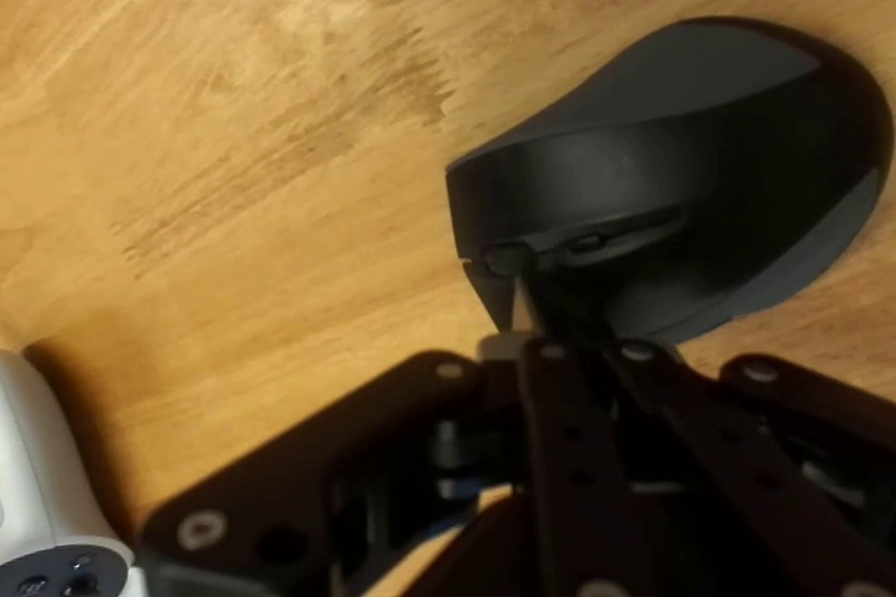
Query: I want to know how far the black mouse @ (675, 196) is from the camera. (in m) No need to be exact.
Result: about 0.16 m
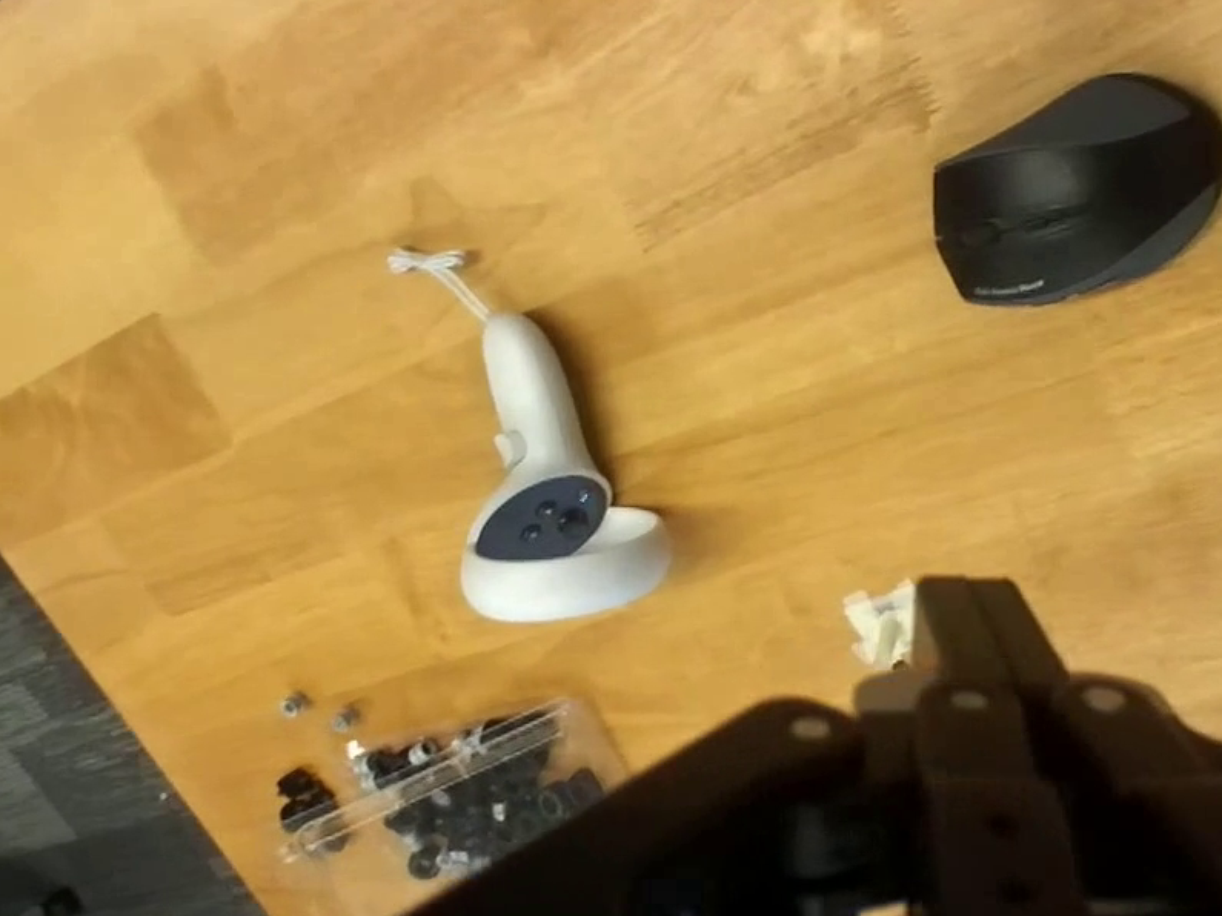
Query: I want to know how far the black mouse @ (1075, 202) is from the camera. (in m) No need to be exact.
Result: about 0.39 m
